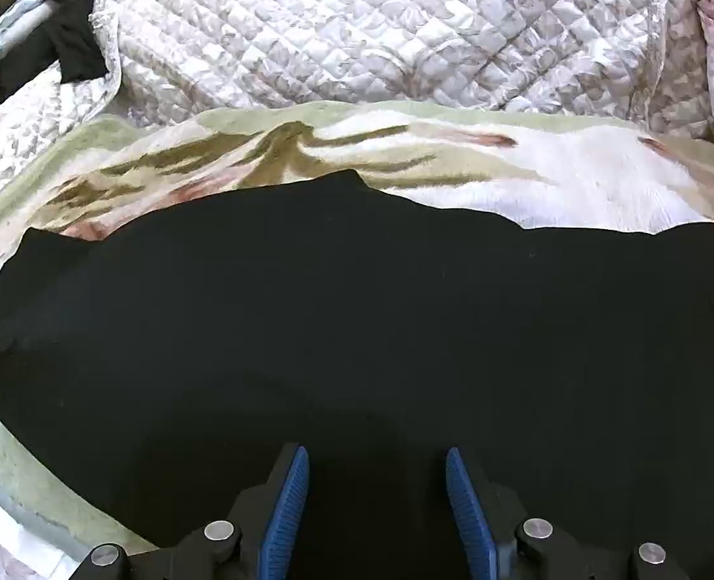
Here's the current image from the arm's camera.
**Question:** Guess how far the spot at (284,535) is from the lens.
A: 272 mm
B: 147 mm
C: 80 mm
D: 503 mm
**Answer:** C

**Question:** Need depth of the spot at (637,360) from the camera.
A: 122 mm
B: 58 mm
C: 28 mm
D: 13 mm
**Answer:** A

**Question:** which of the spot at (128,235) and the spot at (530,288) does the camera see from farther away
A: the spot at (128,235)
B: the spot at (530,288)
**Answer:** A

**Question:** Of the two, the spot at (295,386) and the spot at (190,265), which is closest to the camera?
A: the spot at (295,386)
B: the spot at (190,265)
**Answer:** A

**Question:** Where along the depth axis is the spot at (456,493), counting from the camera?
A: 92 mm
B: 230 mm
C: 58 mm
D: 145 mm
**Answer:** A

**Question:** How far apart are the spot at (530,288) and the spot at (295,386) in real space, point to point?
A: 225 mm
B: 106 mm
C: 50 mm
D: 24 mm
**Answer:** B

